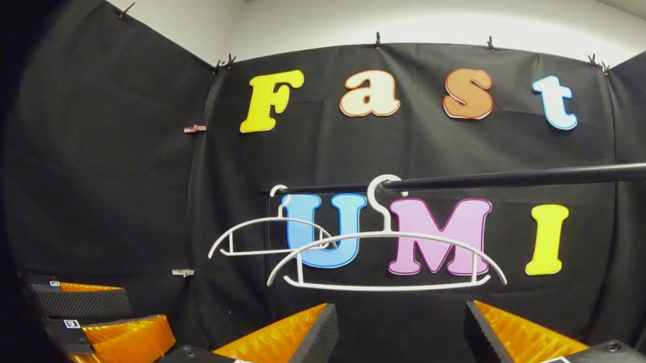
Measured from the camera, the farther of the spot at [531, 57] and the spot at [410, 184] is the spot at [531, 57].
Measured from the camera, the farther of the spot at [358, 136] and the spot at [471, 207] is the spot at [358, 136].
Measured from the camera, the farther of the spot at [622, 260] and the spot at [580, 21] is the spot at [580, 21].
In this image, the depth of the spot at [383, 87] is roughly 1.028 m.
The distance separating the spot at [580, 21] and the spot at [358, 136] is roughly 1.938 m.
